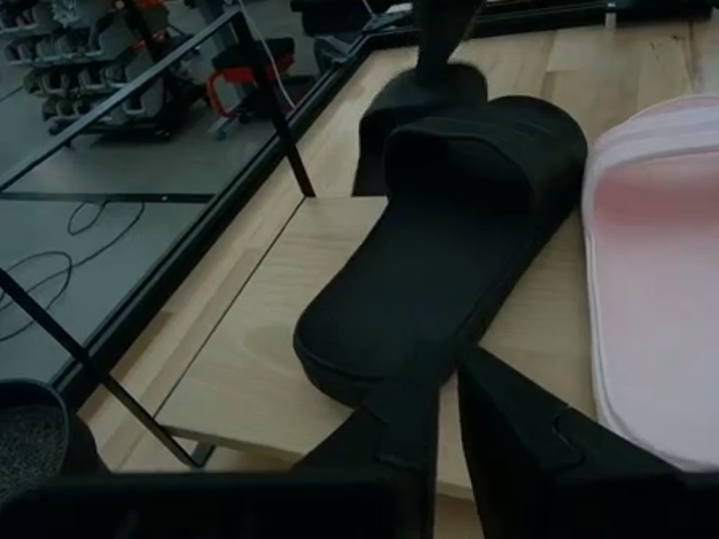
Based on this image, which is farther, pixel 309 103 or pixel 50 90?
pixel 50 90

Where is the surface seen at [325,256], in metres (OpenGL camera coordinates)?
(-0.021, 0.008, -0.345)

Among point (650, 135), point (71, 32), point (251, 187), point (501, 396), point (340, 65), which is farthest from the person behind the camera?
point (71, 32)

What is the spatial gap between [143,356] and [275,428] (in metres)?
0.183

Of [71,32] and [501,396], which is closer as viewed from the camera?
[501,396]

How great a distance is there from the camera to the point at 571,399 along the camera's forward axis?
8.63 inches

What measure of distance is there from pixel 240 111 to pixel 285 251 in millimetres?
2861

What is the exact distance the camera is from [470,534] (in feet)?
0.741

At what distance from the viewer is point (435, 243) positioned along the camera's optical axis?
30.5 cm

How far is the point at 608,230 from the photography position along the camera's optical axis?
269 millimetres

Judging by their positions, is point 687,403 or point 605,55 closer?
point 687,403

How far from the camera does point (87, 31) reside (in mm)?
2970

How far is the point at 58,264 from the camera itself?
246.4 centimetres

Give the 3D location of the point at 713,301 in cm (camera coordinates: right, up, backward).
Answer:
(16.8, -1.5, -23.3)

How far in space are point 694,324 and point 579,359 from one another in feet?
0.182

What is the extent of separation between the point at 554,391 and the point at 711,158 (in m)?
0.133

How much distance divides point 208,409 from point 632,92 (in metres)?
0.454

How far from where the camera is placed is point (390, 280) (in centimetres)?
29.1

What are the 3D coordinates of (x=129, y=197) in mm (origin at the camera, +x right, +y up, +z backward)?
(-1169, 369, -2767)

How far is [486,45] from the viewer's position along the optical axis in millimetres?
642

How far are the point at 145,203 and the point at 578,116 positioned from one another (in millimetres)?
2551

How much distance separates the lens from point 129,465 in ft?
1.071

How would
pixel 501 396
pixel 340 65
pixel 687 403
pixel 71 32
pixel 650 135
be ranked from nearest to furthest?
pixel 501 396 → pixel 687 403 → pixel 650 135 → pixel 340 65 → pixel 71 32
